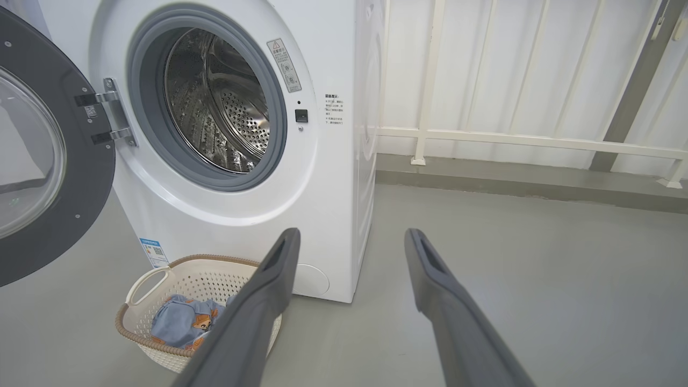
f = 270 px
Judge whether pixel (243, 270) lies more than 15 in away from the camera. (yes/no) yes
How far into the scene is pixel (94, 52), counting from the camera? 18.2 in
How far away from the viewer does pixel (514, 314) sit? 24.6 in
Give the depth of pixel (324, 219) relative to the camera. 20.6 in
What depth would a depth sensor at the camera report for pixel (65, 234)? 18.6 in
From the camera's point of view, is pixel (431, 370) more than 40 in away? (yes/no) no
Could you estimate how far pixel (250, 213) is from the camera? 22.8 in
